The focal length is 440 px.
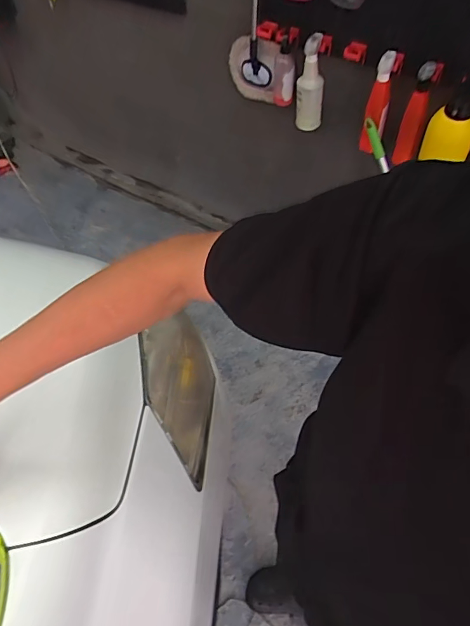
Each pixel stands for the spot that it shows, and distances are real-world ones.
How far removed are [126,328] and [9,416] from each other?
0.24m

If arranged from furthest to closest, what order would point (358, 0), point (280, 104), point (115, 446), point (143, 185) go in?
point (143, 185)
point (280, 104)
point (358, 0)
point (115, 446)

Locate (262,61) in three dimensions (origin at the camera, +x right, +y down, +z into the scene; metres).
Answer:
(0.096, -0.878, 1.537)

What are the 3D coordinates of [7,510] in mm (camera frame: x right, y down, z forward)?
(-265, 230, 514)

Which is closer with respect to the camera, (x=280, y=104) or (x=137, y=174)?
(x=280, y=104)

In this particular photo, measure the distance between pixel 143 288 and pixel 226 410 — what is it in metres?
1.27

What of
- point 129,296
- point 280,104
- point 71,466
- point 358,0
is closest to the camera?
point 129,296

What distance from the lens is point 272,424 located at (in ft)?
5.45

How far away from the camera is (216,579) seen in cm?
137.2

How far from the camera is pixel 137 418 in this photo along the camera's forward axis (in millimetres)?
705

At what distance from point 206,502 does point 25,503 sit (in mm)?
990

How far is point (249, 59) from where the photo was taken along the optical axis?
5.106 ft

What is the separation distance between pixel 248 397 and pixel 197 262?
1.33m

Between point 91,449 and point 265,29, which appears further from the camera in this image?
point 265,29

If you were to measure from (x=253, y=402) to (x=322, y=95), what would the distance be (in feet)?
3.62

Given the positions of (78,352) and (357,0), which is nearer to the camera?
(78,352)

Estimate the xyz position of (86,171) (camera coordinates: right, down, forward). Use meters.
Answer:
(-0.833, -0.797, 2.477)

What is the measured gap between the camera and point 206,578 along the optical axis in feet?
4.43

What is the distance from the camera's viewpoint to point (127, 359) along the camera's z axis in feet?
2.46

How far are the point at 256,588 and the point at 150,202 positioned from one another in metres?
1.86

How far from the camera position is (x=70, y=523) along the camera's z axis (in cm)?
53.5

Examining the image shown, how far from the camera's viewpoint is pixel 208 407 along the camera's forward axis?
0.86 m

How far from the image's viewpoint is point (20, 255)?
44.83 inches
